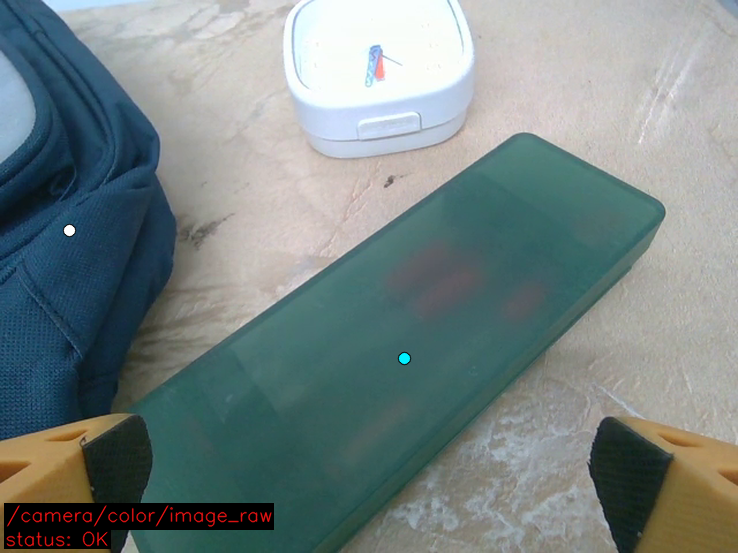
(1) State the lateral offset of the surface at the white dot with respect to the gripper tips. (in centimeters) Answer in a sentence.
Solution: That's 9.2 centimeters left.
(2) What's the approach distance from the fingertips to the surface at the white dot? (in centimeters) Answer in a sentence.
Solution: That'd be 5.9 centimeters.
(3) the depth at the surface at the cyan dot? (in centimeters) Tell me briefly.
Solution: Estimated at 13.8 centimeters.
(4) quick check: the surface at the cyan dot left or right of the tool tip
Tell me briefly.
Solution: Confirmed: right.
